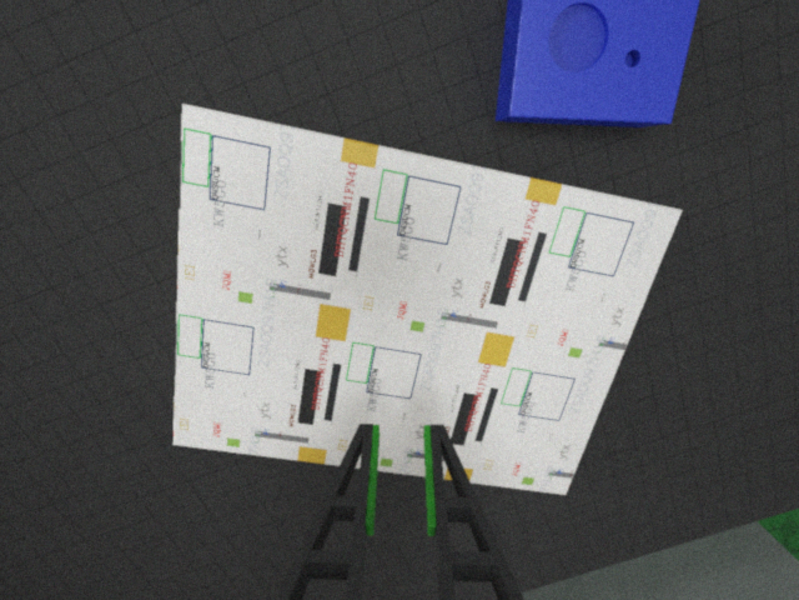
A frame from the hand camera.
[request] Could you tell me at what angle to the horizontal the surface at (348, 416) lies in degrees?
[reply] 0°.
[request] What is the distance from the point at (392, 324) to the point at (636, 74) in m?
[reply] 0.162 m.
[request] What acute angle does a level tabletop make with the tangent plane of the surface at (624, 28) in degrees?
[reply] 0°.
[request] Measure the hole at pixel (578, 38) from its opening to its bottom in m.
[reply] 0.003 m.
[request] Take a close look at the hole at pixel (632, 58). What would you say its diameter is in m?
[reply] 0.007 m.
